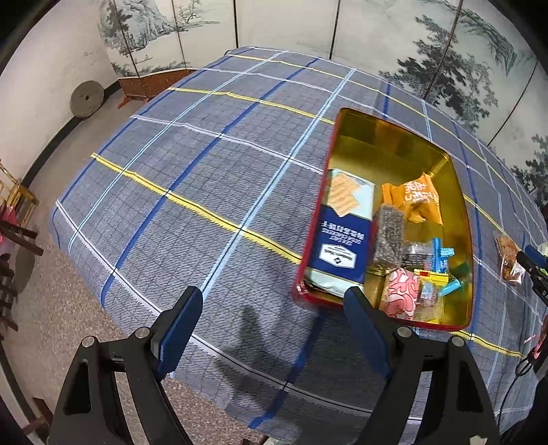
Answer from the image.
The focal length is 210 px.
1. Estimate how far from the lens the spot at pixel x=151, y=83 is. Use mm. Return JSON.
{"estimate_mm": 1199}
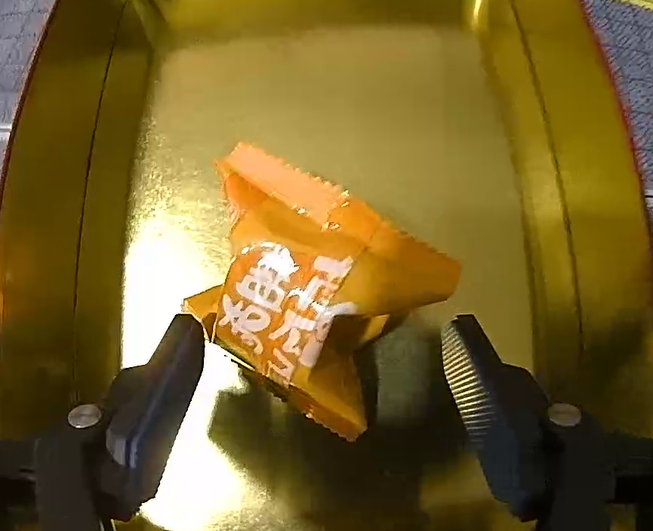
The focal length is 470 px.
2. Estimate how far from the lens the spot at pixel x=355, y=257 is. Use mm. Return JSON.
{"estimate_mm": 106}
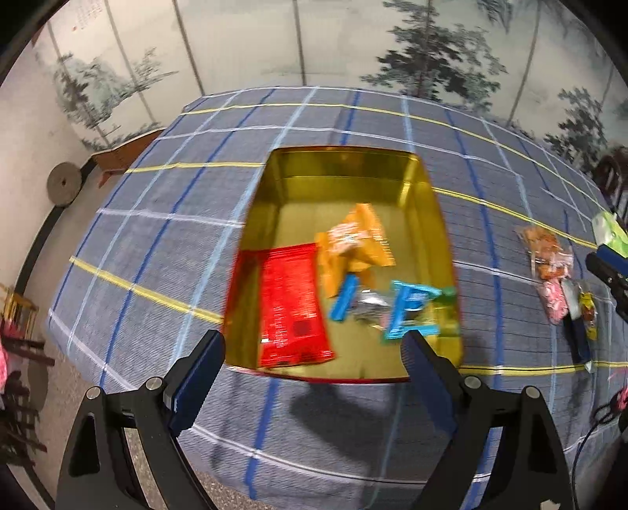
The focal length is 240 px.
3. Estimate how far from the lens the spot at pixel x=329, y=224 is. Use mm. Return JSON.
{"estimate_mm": 261}
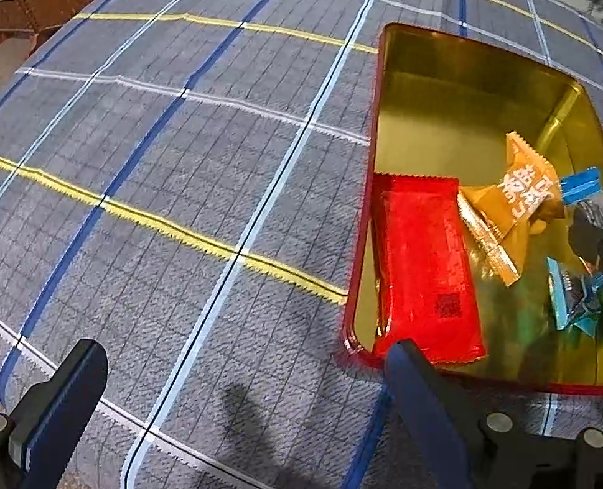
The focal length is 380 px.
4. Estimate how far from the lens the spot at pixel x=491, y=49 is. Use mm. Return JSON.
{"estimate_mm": 240}
